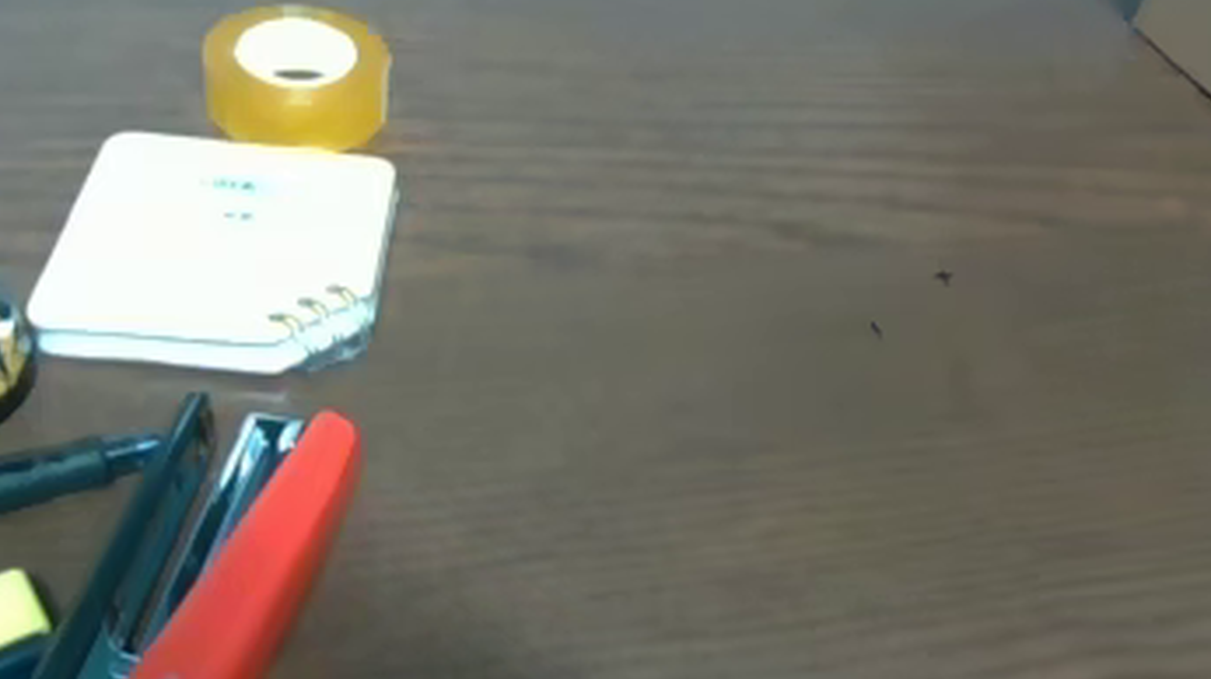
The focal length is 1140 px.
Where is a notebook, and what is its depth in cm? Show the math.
Location: (222, 246)
Opposite edges: (56, 240), (380, 269)
Size in the image = √((380 - 56)² + (269 - 240)²) = 325 px
Real size ≈ 8.1 cm
Depth = focal length · real size / size in the image = 1140 · 8.1 / 325 = 28.4 cm
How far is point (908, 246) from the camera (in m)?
0.363
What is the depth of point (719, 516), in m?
0.279
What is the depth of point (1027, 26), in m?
0.477
